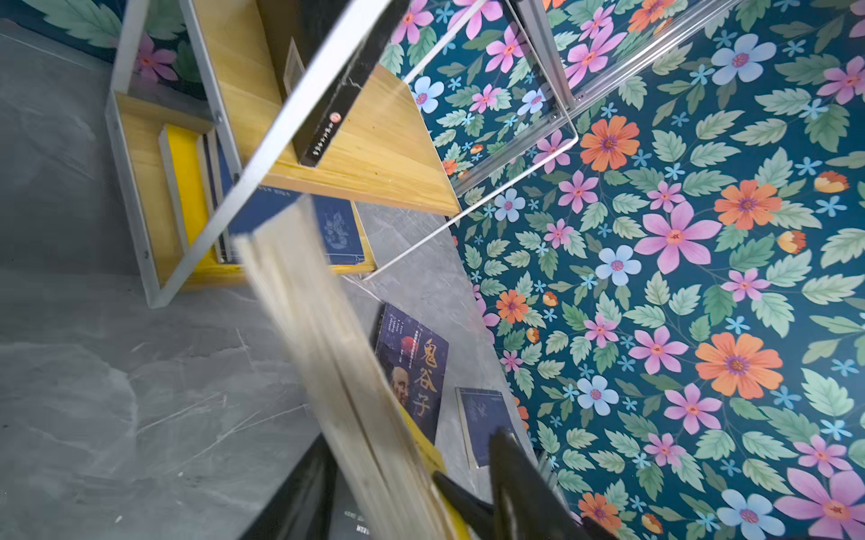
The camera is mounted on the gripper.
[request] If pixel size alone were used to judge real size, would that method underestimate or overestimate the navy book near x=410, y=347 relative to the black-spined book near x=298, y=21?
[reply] Underestimate
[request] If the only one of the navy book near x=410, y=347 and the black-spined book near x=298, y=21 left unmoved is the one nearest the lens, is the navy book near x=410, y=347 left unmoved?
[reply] No
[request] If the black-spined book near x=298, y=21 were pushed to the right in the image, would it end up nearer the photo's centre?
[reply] Yes
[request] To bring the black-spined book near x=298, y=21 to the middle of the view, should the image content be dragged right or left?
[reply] Right
